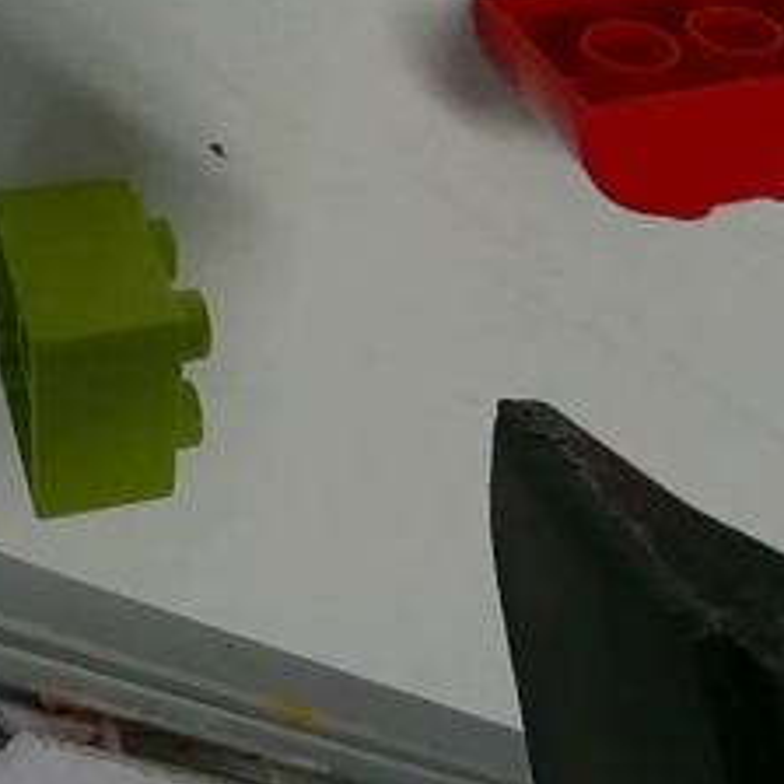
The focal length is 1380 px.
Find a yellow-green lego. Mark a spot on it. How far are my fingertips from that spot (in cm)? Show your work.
Where the fingertips would meet: at (179, 427), depth ≈ 14.9 cm
Yellow-green lego: at (103, 330), depth ≈ 16.7 cm
Forward = object depth - fingertip depth = 16.7 - 14.9 = 1.8 cm
Right of the fingertips ≈ -1.0 cm
Down from the fingertips ≈ -1.0 cm
Total distance = √(forward² + right² + down²) = √(1.8² + (-1.0)² + (-1.0)²) = 2.3 cm
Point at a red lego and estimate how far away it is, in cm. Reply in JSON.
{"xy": [782, 75], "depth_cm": 17.3}
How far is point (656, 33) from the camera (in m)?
0.184
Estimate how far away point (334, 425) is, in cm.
23.5
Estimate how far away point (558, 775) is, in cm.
11.7
